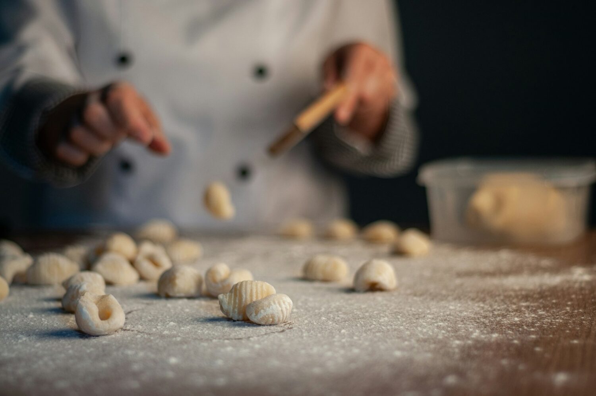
How much does the ball of dough located at (518, 208) measure along its longest side? Round it. Tell me briefly.
Answer: Maybe 4 inches.
depth from camera for the ball of dough located at (518, 208)
Round it. Tell me briefly.
Answer: Looks like 37 inches.
